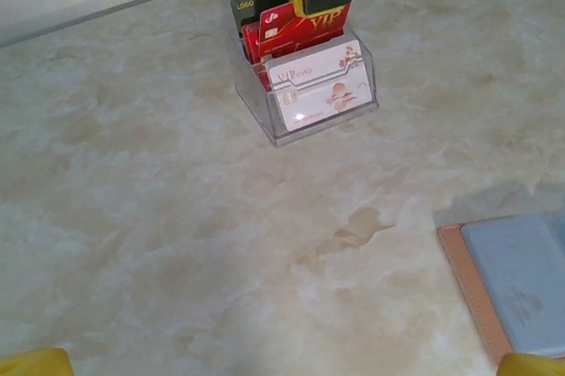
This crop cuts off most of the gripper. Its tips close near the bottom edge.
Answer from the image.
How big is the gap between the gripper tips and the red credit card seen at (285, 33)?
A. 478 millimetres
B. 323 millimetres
B
